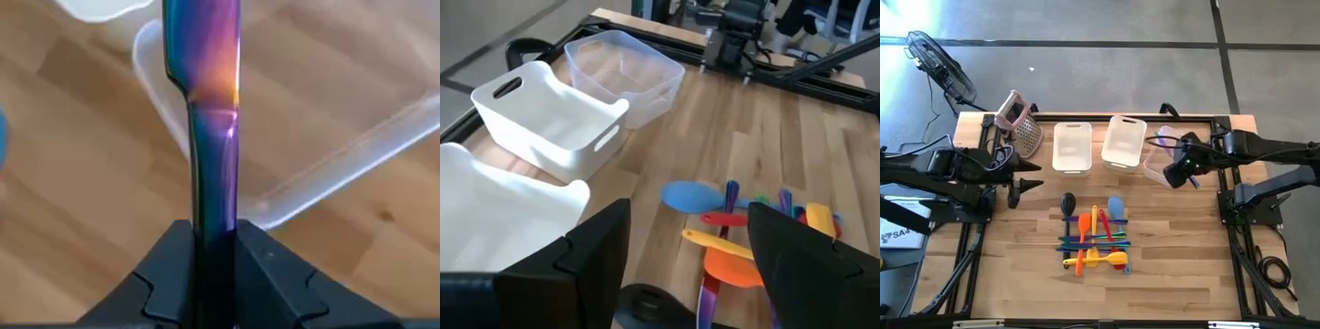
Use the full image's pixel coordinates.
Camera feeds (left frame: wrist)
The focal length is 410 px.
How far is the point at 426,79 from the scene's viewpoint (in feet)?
1.046

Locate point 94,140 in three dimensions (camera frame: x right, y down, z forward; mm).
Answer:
(-98, -18, 312)

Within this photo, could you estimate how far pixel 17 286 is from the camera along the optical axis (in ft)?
0.994

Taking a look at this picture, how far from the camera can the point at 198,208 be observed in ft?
0.313

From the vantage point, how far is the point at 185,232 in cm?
9.4

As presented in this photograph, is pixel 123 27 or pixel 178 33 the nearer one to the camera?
pixel 178 33

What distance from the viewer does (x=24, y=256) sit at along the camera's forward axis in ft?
1.000

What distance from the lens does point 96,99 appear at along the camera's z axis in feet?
1.030

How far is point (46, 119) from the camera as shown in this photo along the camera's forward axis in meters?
0.312

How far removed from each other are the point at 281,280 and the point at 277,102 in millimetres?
255

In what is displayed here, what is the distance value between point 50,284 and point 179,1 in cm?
27.6

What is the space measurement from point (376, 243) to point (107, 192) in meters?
0.203

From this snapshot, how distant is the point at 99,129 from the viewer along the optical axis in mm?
312

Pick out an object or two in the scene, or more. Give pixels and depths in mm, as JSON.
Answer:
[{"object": "purple utensil", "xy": [202, 88], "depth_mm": 95}]

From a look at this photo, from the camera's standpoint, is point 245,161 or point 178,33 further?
point 245,161

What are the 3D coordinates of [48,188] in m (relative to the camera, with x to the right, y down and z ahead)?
(-0.134, 0.018, 0.309)

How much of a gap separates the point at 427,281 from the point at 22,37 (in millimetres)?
361
